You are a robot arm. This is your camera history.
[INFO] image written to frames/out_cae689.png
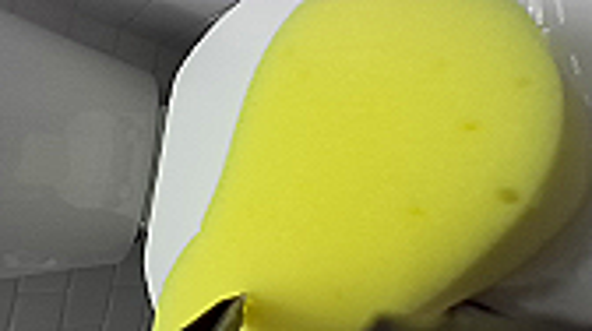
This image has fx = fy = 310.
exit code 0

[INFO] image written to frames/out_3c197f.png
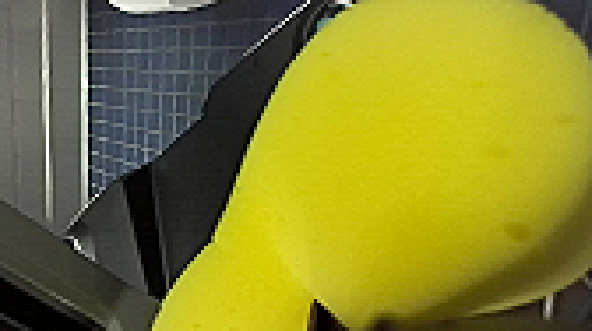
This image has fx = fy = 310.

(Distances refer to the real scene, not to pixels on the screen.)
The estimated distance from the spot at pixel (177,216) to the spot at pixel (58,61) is 0.777 m.
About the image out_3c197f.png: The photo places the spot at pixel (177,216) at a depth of 0.442 m.
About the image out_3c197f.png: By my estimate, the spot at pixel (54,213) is 0.951 m from the camera.
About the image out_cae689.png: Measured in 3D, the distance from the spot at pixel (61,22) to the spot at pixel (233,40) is 0.429 m.
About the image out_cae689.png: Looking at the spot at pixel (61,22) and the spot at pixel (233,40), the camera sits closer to the spot at pixel (233,40).
